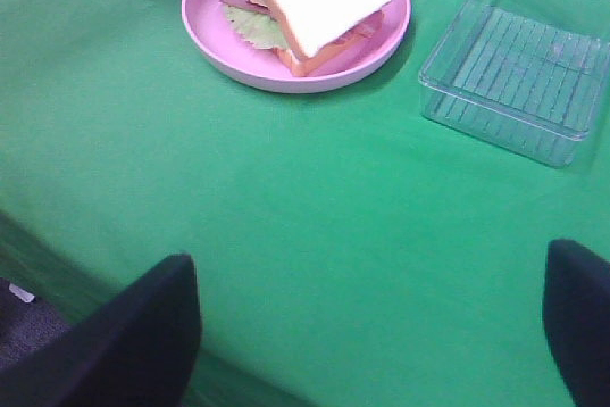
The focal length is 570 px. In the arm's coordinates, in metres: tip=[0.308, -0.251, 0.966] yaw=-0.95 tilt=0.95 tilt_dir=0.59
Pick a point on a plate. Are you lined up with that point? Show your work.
Plate: at (248, 65)
Spot straight below the gripper: below the picture
Error right in the picture ≈ -0.082 m
Error up in the picture ≈ 0.284 m
Picture right, in the arm's axes = (cos(yaw), sin(yaw)) = (cos(-0.95), sin(-0.95)) = (0.582, -0.813)
Picture up, in the arm's axes = (-sin(yaw), cos(yaw)) = (0.813, 0.582)
Move = error right * picture right + error up * picture up = -0.082 * (0.582, -0.813) + 0.284 * (0.813, 0.582) = (0.183, 0.232) m
New position = tip + move = (0.308, -0.251) + (0.183, 0.232) = (0.491, -0.019) m
Distance to move = sqrt(0.183^2 + 0.232^2) = 0.295 m
Lined up (within 0.02 m)? 0.295 >= 0.02, so no
